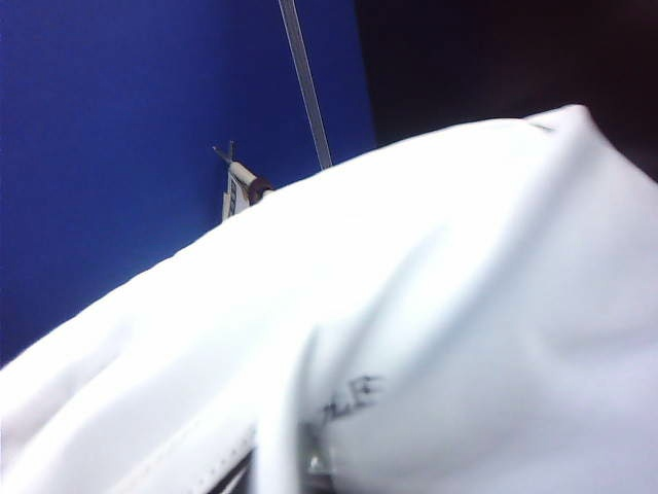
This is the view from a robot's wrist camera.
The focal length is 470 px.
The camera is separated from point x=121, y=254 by 48 cm.
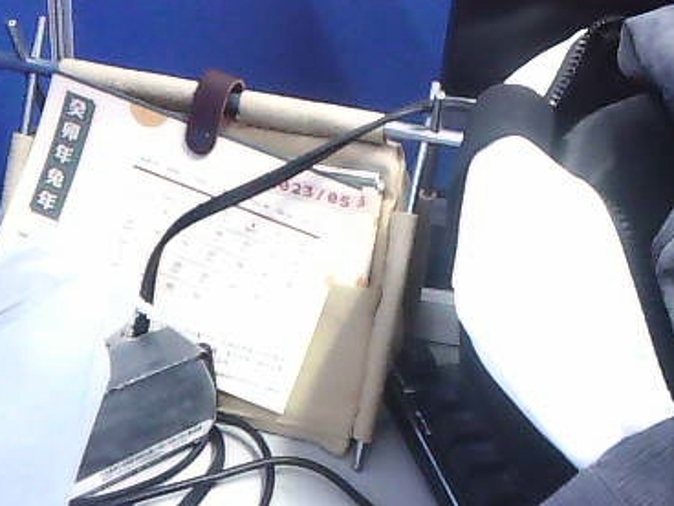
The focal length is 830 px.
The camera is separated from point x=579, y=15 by 42 cm.
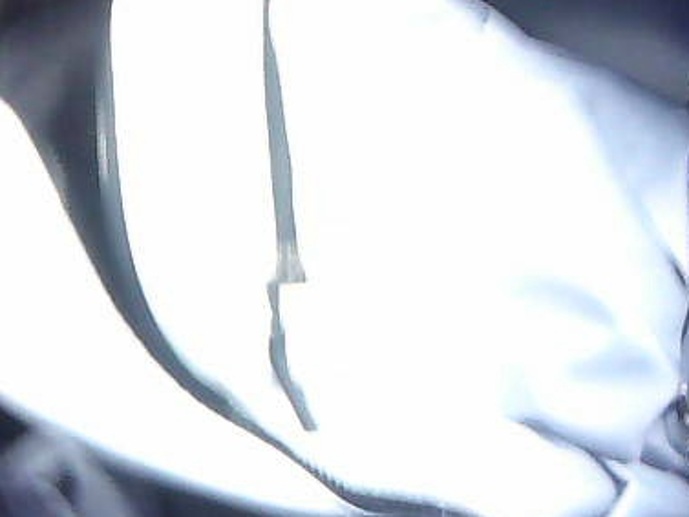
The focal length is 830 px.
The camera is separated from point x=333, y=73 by 37 cm.
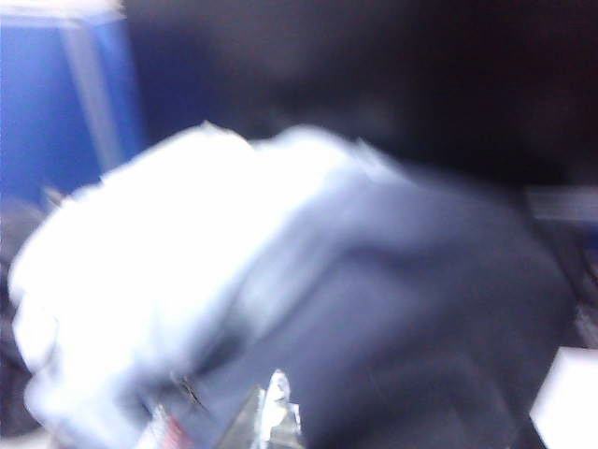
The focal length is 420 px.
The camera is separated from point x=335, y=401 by 23 cm.
